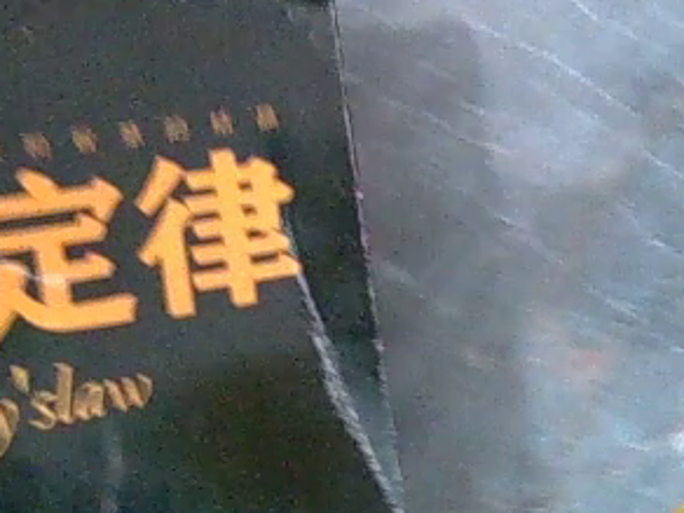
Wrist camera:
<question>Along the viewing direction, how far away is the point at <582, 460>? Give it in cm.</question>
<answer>22.3 centimeters</answer>
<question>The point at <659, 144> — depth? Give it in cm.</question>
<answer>20.6 centimeters</answer>
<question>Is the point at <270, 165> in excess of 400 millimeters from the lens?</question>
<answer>no</answer>
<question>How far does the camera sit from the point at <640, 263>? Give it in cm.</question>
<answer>21.2 centimeters</answer>
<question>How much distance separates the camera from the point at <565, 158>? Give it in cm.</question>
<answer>21.4 centimeters</answer>
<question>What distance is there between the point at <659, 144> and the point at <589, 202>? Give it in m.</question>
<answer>0.020 meters</answer>
